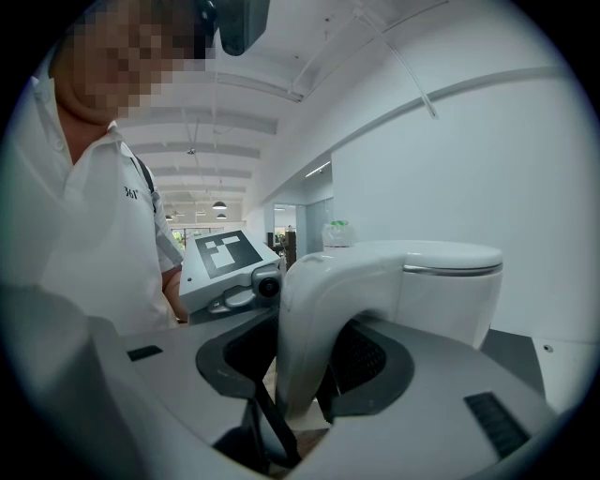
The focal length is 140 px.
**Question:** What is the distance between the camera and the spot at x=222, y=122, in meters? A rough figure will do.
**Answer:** 2.20 meters.

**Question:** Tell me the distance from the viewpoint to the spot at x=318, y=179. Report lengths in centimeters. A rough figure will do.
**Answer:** 398 centimeters.

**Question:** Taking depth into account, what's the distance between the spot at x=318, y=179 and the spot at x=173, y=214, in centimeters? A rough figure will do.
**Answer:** 611 centimeters.

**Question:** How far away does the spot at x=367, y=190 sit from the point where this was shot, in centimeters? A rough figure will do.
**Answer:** 102 centimeters.

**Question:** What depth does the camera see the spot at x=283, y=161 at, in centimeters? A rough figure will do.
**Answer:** 239 centimeters.

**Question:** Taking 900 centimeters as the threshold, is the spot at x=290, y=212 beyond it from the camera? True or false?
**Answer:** False.

